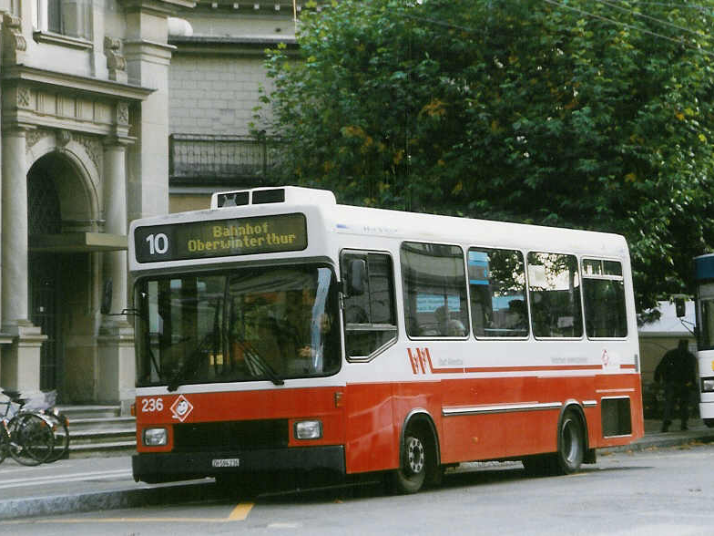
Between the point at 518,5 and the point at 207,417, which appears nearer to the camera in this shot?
the point at 207,417

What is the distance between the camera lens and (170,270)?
13.6 meters

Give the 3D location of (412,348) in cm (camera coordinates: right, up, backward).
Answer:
(53, -78, -1394)

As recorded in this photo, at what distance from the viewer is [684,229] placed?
2641 cm

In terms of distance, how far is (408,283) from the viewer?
14008 mm

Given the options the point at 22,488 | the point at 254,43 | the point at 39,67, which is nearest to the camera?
the point at 22,488

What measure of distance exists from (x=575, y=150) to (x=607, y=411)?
7.10 m

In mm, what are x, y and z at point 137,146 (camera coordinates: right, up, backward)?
(-3975, 2197, -25984)

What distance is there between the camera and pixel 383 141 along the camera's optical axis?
1063 inches

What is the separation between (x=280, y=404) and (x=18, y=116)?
11.9 meters

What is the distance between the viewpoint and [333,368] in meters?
12.9

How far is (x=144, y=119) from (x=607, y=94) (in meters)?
8.32

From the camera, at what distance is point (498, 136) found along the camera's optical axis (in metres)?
24.6

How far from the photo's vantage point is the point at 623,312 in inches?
722

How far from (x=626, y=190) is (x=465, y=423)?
32.7ft

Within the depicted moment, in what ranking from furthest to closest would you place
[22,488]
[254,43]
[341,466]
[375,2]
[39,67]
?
1. [254,43]
2. [375,2]
3. [39,67]
4. [22,488]
5. [341,466]

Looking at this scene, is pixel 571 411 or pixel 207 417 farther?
pixel 571 411

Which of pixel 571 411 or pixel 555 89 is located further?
pixel 555 89

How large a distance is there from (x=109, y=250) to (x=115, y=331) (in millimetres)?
1415

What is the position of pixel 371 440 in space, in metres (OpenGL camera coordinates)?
(0.13, -1.58, -13.16)

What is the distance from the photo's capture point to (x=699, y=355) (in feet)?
77.9

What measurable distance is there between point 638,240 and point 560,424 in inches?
294

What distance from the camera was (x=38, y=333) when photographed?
23359mm
